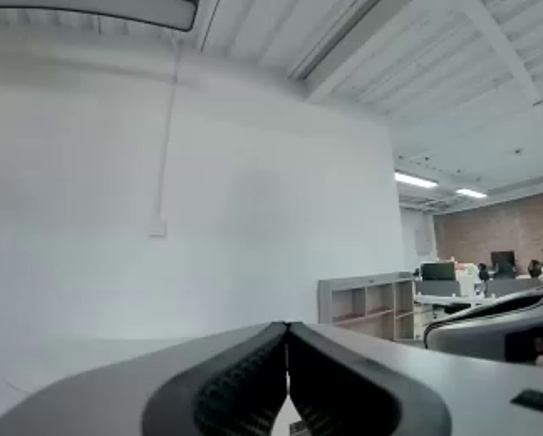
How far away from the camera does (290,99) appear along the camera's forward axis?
5.248 feet

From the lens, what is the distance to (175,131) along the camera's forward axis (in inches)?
50.40

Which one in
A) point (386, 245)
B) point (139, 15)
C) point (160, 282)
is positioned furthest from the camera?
point (386, 245)

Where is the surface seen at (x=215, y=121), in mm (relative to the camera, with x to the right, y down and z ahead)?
(-328, -551, 1377)

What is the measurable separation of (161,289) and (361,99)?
72.93 inches

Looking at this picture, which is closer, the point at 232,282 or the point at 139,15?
the point at 139,15

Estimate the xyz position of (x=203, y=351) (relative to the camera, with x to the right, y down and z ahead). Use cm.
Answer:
(-2.5, 4.8, 8.5)

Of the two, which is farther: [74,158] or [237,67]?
[237,67]

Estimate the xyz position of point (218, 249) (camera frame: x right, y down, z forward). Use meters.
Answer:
(-0.273, 0.162, 1.298)

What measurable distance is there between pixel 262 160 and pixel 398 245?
1207mm

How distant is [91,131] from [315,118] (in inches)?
54.19

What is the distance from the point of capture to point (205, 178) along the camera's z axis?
1.316m

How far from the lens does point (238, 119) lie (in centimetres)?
143.4

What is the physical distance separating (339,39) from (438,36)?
1.982 feet

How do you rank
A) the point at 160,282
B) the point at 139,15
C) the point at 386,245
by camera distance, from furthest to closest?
the point at 386,245
the point at 160,282
the point at 139,15

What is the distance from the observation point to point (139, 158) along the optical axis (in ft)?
3.918

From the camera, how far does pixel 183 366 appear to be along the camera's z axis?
7.5 cm

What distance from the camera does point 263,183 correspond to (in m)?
1.442

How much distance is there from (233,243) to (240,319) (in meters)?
0.399

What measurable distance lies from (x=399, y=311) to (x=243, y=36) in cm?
211.0

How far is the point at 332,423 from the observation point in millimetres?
76

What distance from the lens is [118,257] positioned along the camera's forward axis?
3.612ft
